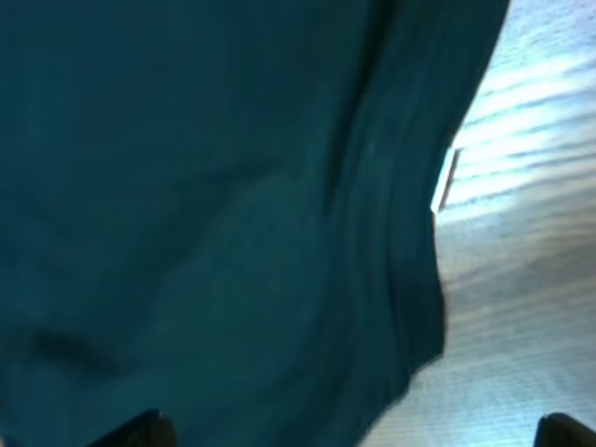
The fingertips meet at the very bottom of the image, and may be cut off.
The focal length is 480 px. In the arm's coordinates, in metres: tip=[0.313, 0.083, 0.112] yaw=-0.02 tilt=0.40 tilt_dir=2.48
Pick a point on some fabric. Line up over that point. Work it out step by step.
Fabric: pixel (152, 221)
Going straight down, the gripper lands at: (442, 295)
Offset right in the image ≈ -0.148 m
Offset up in the image ≈ 0.025 m
Image right, in the arm's axes = (cos(yaw), sin(yaw)) = (cos(-0.02), sin(-0.02)) = (1.000, -0.020)
Image up, in the arm's axes = (-sin(yaw), cos(yaw)) = (0.020, 1.000)
Move = offset right × image right + offset up × image up = -0.148 × (1.000, -0.020) + 0.025 × (0.020, 1.000) = (-0.147, 0.028) m
Goal = tip + move = (0.313, 0.083) + (-0.147, 0.028) = (0.166, 0.111) m
Distance to move = √((-0.147)² + 0.028²) = 0.150 m
Already lined up (within 0.02 m)? 0.150 ≥ 0.02, so no
